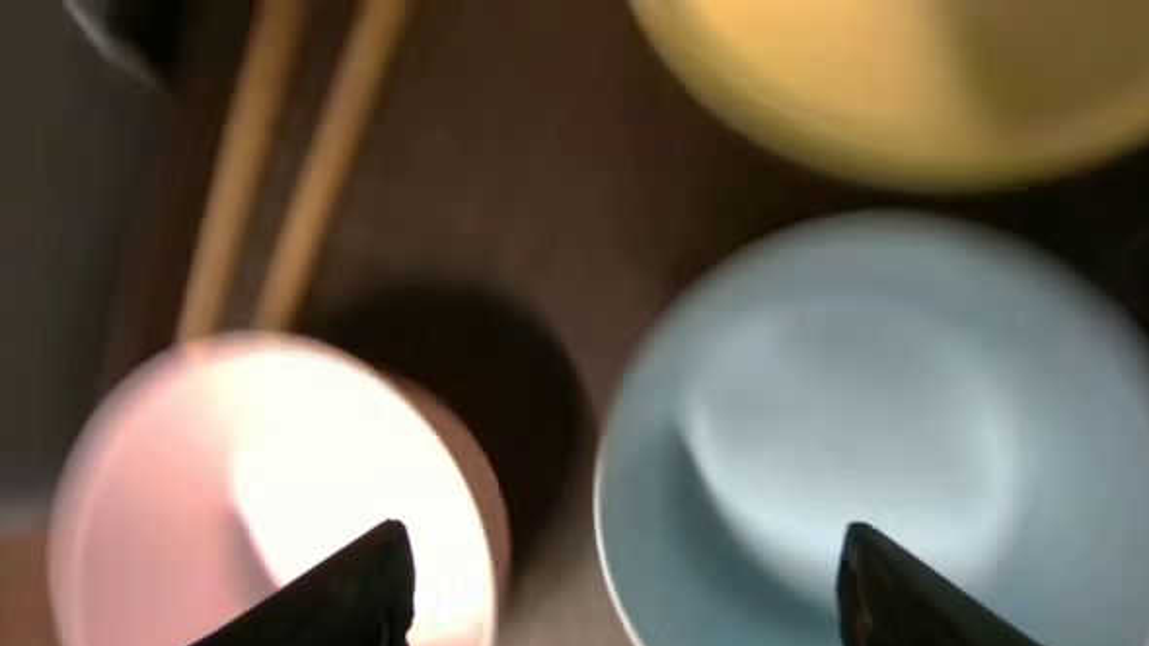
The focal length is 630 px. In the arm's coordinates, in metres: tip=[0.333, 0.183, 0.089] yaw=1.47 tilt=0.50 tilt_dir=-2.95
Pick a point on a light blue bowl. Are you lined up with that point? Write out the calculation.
Light blue bowl: at (1087, 582)
Where the gripper would land: (660, 492)
Gap right in the picture ~ 0.098 m
Gap up in the picture ~ -0.016 m
Picture right, in the arm's axes = (cos(yaw), sin(yaw)) = (cos(1.47), sin(1.47)) = (0.101, 0.995)
Picture up, in the arm's axes = (-sin(yaw), cos(yaw)) = (-0.995, 0.101)
Move = gap right * picture right + gap up * picture up = 0.098 * (0.101, 0.995) + (-0.016) * (-0.995, 0.101) = (0.026, 0.096) m
Target = tip + move = (0.333, 0.183) + (0.026, 0.096) = (0.359, 0.279) m
Distance to move = sqrt(0.026**2 + 0.096**2) = 0.099 m
Lined up (within 0.02 m)? 0.099 >= 0.02, so no
